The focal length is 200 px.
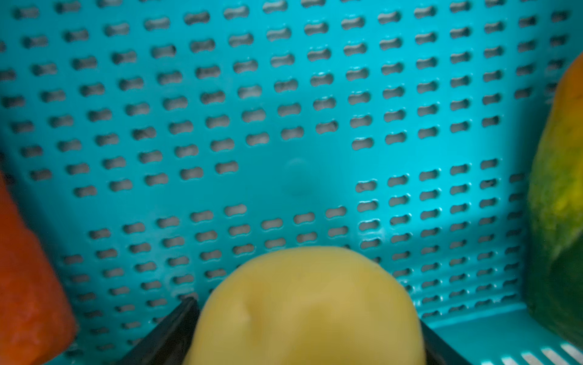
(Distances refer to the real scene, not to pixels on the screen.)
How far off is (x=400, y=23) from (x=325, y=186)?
0.228 ft

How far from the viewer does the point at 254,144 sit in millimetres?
89

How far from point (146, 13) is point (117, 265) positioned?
98mm

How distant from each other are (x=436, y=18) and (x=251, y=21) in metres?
0.076

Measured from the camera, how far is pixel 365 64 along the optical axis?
3.39 inches

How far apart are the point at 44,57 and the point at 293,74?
93mm

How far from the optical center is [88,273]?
9.2cm

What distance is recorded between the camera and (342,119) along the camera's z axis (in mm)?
89

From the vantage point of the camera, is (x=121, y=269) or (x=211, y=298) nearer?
(x=211, y=298)

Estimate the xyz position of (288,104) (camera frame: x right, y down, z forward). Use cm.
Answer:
(0.0, -3.5, 8.7)

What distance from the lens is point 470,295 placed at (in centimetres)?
10.9

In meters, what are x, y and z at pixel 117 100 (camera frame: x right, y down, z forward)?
(-0.068, -0.034, 0.081)

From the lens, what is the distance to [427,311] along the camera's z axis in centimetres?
10.8

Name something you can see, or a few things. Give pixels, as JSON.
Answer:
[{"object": "orange carrot", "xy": [28, 284]}, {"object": "yellow potato", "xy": [306, 303]}]

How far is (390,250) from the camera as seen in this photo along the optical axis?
101 mm

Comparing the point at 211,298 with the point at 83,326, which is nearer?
the point at 211,298

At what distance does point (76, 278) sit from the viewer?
0.092 meters
